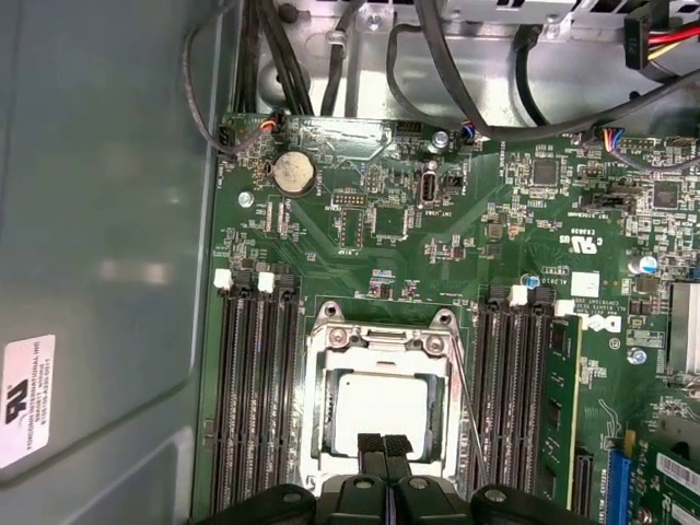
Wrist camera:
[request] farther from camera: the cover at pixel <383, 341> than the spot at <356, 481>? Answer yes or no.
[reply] yes
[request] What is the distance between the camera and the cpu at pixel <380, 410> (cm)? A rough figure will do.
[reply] 20
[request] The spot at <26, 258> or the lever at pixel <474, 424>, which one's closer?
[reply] spot at <26, 258>
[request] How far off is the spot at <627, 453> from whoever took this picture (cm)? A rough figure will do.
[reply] 20
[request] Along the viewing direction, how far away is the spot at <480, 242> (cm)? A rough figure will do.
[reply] 21
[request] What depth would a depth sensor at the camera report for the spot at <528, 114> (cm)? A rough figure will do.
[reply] 22
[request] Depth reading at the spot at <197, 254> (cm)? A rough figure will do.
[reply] 21
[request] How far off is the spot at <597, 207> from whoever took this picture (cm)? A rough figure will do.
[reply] 20
